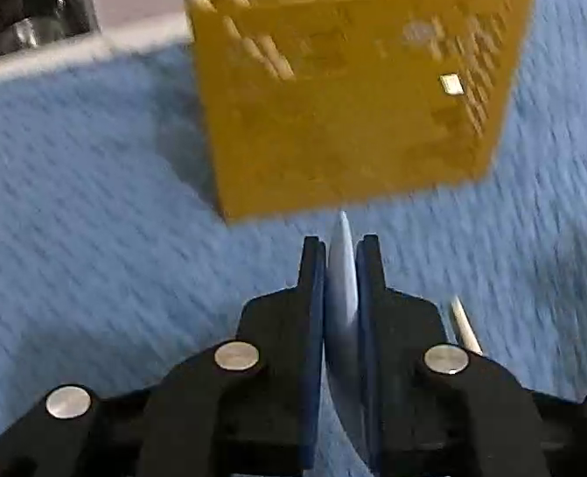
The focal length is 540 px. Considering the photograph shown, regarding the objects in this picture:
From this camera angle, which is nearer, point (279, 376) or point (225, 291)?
point (279, 376)

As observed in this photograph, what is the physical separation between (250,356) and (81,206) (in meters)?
0.242

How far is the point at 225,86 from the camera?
0.213m

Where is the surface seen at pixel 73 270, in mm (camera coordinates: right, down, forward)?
(-114, 21, 267)

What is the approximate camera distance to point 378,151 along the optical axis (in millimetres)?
261

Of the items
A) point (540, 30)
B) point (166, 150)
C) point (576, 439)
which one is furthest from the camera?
point (540, 30)

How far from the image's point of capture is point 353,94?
0.751 ft

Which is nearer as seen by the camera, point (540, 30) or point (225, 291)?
point (225, 291)

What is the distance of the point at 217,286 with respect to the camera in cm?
26.1

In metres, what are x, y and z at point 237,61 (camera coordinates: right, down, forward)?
(-0.023, -0.069, 0.204)

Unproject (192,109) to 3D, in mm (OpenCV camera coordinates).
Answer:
(-66, -81, 337)

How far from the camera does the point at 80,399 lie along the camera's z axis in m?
0.070

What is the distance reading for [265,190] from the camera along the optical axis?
269 mm

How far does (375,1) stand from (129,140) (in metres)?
0.189

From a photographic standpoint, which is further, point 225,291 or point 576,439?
point 225,291

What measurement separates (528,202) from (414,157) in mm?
76

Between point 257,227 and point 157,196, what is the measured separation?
0.200 ft

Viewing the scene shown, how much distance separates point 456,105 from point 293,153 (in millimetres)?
82

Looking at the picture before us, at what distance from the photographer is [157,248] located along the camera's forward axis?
27.5 centimetres

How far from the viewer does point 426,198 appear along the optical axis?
29.0cm

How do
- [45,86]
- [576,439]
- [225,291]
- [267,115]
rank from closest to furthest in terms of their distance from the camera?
[576,439], [267,115], [225,291], [45,86]

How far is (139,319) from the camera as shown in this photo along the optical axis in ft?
0.824
